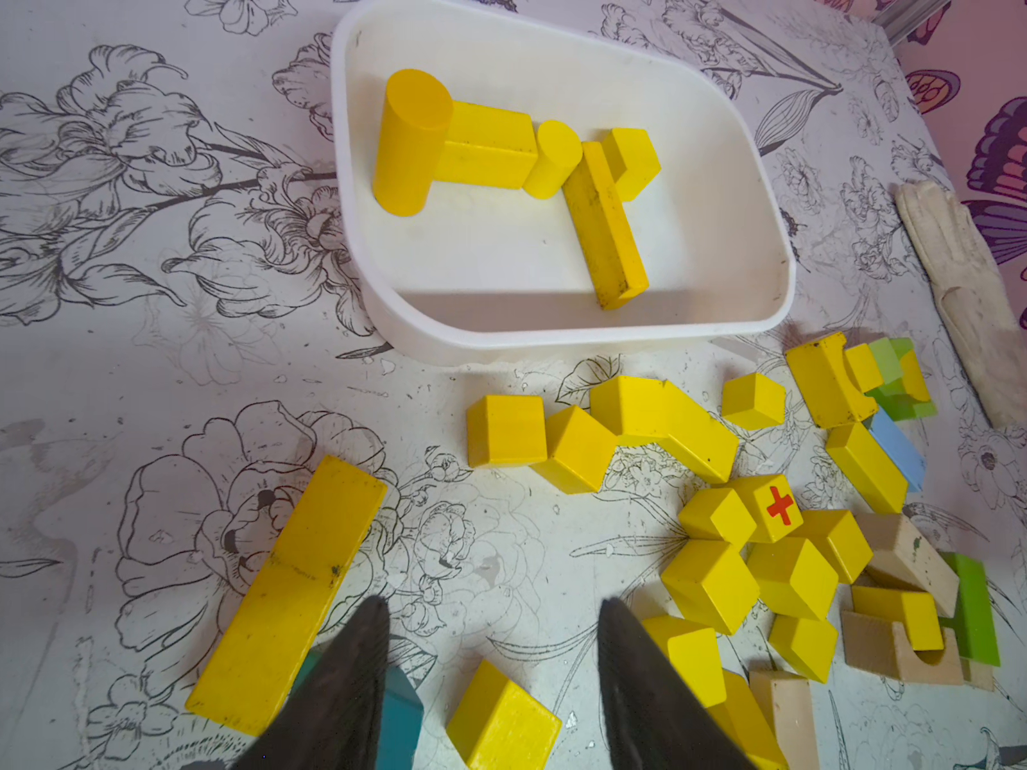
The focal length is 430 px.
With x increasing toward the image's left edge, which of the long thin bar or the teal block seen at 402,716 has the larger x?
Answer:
the teal block
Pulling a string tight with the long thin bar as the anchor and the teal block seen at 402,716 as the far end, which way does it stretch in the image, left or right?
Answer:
left
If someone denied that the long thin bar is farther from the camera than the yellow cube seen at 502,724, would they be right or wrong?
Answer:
wrong
